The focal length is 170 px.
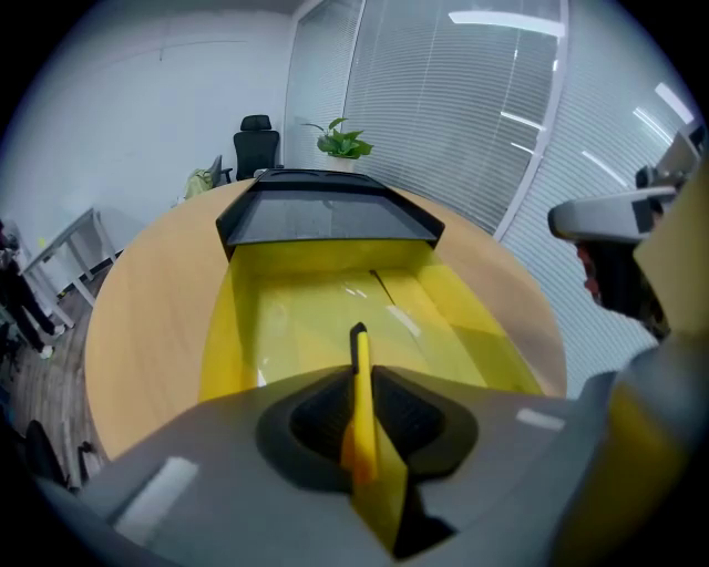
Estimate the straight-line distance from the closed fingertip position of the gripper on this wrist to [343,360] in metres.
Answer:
0.030

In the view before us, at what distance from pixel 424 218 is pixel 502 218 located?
595 millimetres

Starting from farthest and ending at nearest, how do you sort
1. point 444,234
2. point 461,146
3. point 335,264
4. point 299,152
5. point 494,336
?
1. point 299,152
2. point 461,146
3. point 444,234
4. point 335,264
5. point 494,336

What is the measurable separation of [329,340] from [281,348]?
38mm

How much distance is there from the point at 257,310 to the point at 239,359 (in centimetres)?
4.7

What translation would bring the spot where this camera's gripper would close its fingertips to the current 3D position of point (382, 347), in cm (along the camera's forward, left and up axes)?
(2.2, -1.3, 0.0)

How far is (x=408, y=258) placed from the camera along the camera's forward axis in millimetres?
198

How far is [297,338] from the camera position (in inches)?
5.00

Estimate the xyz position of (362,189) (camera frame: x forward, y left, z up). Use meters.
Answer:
(0.247, -0.009, 0.148)

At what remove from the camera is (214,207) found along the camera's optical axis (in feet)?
0.978

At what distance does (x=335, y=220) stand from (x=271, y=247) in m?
0.066

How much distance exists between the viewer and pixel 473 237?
16.39 inches

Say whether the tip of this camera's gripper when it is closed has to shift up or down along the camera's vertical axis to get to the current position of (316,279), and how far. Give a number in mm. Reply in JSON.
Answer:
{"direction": "up", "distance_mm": 56}

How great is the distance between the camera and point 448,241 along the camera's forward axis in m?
0.343

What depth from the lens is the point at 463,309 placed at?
0.468 feet

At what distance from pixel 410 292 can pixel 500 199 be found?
0.659 meters

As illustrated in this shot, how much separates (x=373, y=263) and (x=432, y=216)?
0.280 feet

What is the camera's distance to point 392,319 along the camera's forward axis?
153mm

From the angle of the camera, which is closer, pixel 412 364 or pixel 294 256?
pixel 412 364

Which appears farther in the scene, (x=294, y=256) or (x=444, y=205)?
(x=444, y=205)

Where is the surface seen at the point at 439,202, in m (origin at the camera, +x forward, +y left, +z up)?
(0.679, -0.376, 0.369)

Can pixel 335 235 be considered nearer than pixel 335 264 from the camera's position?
Yes

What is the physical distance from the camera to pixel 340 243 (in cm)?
15.6

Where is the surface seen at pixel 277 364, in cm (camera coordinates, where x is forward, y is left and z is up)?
(10.9, 5.9, -6.1)

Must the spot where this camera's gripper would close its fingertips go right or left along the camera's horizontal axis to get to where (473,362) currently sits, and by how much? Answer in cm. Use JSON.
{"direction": "right", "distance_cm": 10.2}

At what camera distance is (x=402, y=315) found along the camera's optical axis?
0.521 ft

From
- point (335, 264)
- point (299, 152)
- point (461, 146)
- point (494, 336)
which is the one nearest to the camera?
point (494, 336)
